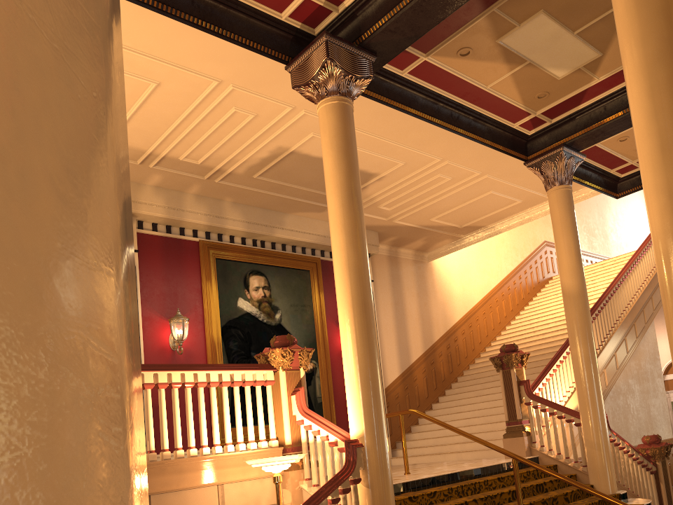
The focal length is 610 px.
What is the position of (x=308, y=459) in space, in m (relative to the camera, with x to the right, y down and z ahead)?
(-0.28, 2.14, 6.13)

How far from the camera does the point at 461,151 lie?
9772mm

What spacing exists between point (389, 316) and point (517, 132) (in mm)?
5424

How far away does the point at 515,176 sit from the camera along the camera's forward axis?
35.7 ft

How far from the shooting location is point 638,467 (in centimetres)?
853

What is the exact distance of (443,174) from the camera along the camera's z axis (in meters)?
10.5

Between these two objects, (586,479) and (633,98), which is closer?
(633,98)

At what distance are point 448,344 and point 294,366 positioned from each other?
834 cm

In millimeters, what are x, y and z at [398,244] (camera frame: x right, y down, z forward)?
(1390, -169, 13796)

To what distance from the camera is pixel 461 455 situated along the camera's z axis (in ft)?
33.7

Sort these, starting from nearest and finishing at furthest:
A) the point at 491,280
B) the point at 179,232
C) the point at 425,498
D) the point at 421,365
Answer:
1. the point at 425,498
2. the point at 179,232
3. the point at 421,365
4. the point at 491,280

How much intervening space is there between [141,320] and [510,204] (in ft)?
23.5

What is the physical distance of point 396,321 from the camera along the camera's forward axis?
13.4 m

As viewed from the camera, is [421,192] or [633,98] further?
[421,192]

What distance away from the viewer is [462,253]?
614 inches

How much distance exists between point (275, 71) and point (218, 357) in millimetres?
4692

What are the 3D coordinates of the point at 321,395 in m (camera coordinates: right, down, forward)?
(-0.27, 2.63, 11.13)

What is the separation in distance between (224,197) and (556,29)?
18.9ft

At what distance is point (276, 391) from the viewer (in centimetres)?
646

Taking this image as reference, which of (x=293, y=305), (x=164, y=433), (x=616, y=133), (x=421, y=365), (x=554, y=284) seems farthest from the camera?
(x=554, y=284)

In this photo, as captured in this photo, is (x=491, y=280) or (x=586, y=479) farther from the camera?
(x=491, y=280)

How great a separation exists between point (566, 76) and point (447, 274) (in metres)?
7.60

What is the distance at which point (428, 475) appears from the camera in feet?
23.6
